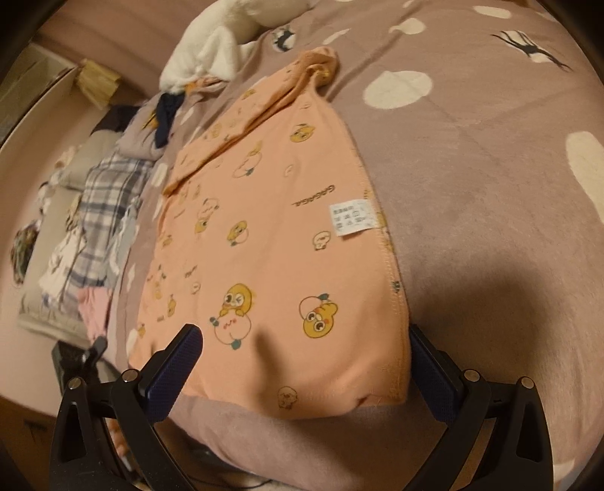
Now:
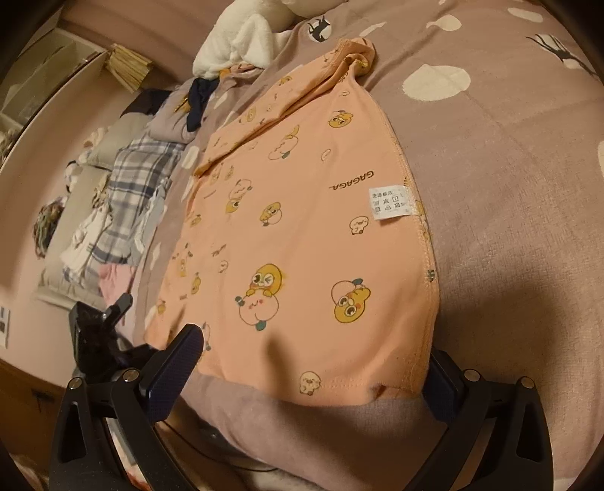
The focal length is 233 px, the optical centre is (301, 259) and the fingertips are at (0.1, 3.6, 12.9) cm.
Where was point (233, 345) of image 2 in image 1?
[212, 365]
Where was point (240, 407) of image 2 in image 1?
[225, 424]
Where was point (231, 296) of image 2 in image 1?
[206, 317]
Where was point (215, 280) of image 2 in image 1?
[189, 301]
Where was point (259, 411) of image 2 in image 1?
[243, 427]
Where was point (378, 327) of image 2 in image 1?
[348, 339]
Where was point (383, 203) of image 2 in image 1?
[344, 218]
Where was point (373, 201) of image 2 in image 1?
[334, 217]
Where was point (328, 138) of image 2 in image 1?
[291, 153]
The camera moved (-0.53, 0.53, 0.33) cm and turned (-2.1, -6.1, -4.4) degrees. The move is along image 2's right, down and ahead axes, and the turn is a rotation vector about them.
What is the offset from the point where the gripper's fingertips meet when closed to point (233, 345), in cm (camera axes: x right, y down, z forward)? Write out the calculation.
Same point in image 1: (212, 365)
Lens distortion: too large to triangulate
Depth by eye ≈ 15.3 cm
Right of the camera ≈ -4.8 cm
Down from the camera ≈ 6.1 cm
Offset = (right, down, depth) − fingertips = (-4.8, 6.1, 15.3) − (0.1, 3.6, 12.9) = (-4.9, 2.5, 2.4) cm
Between the fingers? no
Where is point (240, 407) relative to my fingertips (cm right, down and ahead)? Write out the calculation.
Same point in image 1: (225, 424)
Lens distortion: too large to triangulate
Depth by eye ≈ 13.3 cm
Right of the camera ≈ -4.2 cm
Down from the camera ≈ 10.2 cm
Offset = (right, down, depth) − fingertips = (-4.2, 10.2, 13.3) − (0.1, 3.6, 12.9) = (-4.3, 6.6, 0.4) cm
Between the fingers? no
